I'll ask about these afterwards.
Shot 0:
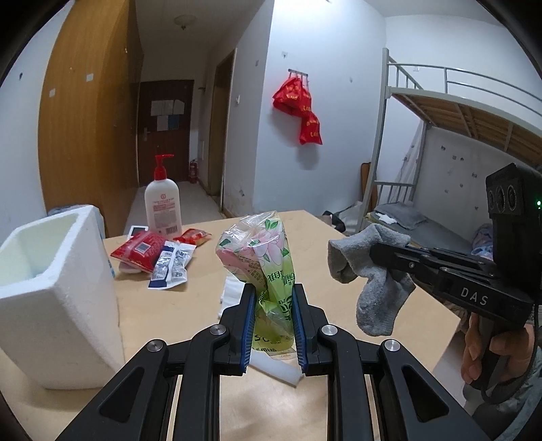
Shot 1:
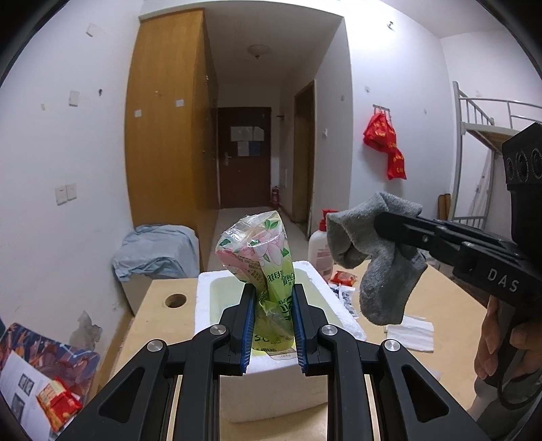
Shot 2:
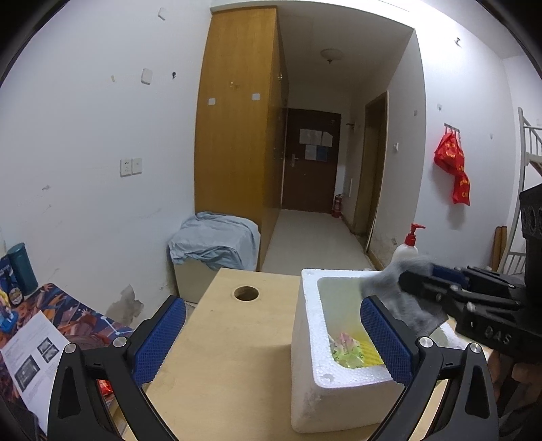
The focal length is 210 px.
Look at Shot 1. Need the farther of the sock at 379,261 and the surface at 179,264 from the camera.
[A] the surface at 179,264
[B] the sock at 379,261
A
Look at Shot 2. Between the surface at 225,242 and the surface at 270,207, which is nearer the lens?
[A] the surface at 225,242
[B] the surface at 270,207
A
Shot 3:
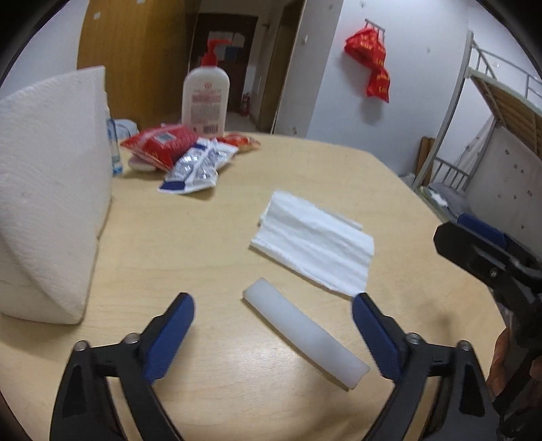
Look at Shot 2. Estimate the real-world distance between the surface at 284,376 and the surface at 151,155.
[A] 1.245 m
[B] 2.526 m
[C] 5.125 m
A
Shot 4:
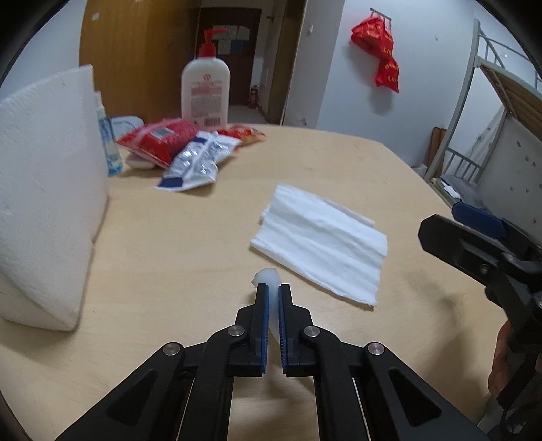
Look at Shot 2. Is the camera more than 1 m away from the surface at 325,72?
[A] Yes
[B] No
A
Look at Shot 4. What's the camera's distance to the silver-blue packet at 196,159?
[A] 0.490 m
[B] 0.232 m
B
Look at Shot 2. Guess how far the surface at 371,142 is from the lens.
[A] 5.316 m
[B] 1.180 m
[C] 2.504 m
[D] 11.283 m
C
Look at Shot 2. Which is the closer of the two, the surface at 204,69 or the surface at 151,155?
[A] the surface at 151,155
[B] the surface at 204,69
A
